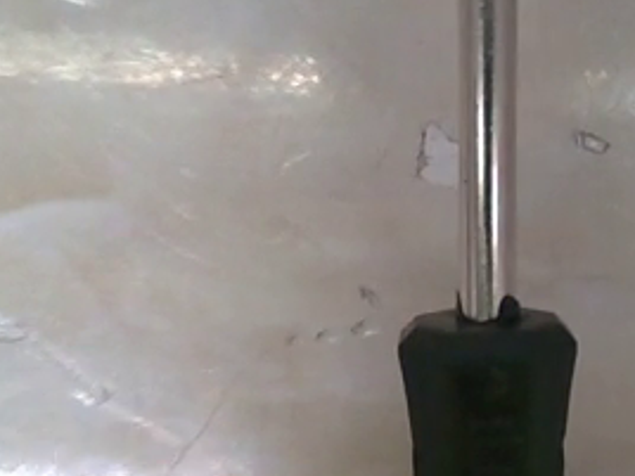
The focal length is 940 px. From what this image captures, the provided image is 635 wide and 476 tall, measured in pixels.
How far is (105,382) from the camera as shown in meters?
0.114

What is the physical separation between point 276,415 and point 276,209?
2.5cm

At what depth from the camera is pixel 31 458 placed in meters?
0.117

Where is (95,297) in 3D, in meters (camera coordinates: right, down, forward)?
(-0.025, 0.007, 0.113)

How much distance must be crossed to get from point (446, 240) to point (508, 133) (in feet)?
0.047

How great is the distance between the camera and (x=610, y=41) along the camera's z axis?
0.328ft

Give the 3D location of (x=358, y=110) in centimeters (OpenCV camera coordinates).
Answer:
(0.5, -1.4, 10.5)

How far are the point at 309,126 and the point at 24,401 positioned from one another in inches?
1.85

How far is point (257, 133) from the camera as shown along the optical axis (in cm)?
10.7

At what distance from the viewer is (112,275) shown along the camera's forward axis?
112 mm

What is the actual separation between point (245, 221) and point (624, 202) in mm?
43

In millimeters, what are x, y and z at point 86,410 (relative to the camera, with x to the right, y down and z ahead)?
(-27, 21, 115)

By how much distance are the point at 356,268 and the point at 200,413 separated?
26 millimetres

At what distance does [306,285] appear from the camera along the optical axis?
10.9cm

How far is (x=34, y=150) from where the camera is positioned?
0.111 metres

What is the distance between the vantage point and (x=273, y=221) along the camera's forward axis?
0.109 meters

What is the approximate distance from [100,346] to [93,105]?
2.8 cm

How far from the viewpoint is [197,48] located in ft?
0.350
